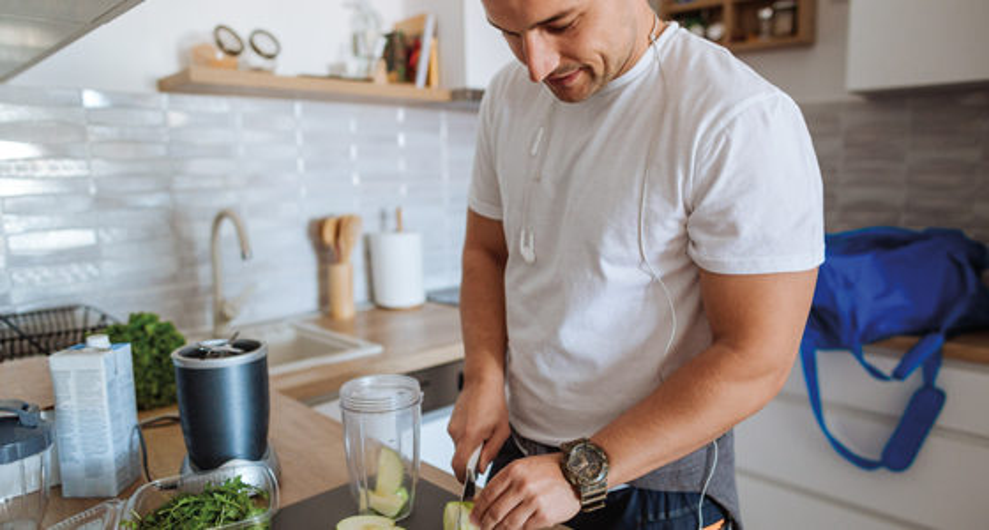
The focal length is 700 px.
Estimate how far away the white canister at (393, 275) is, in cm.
226.2
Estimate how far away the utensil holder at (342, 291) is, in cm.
217.6
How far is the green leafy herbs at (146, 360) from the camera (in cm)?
120.7
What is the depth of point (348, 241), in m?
2.16
